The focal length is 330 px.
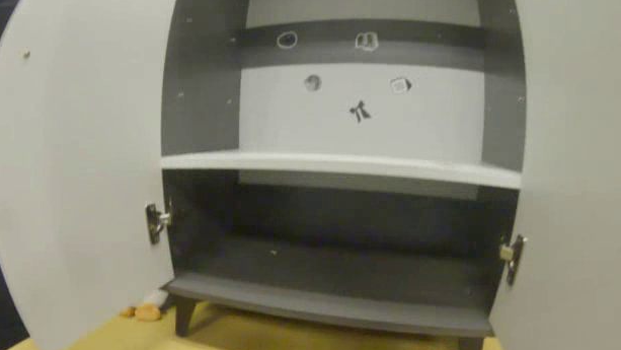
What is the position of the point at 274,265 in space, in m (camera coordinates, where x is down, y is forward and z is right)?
(0.157, 0.483, -0.058)

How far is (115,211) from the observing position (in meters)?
0.342

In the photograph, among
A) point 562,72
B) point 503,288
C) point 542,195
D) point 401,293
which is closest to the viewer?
point 562,72

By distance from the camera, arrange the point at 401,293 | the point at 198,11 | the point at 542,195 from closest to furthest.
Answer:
the point at 542,195, the point at 401,293, the point at 198,11

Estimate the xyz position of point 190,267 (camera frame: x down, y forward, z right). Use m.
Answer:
(0.158, 0.469, -0.192)

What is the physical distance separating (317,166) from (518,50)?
0.995ft

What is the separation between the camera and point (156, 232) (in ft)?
1.321

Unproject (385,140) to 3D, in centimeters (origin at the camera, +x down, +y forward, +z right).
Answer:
(-7.9, 61.5, 14.3)

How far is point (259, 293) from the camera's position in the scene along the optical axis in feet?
1.263

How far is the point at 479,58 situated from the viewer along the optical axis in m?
0.537

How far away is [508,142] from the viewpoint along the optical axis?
1.258 feet

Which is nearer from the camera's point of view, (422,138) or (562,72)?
(562,72)

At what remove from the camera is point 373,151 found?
62.4 centimetres

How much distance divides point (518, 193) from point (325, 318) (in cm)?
26.9

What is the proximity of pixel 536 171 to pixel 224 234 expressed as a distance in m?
0.536

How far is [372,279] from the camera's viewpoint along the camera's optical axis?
42.9 cm

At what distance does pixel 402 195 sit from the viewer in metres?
0.575

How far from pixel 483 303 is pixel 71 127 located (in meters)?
0.541

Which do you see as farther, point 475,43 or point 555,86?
point 475,43

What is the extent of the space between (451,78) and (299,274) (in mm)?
490

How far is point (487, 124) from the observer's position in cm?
51.9

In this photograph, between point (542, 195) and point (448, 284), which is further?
point (448, 284)

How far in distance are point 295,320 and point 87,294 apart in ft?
1.139
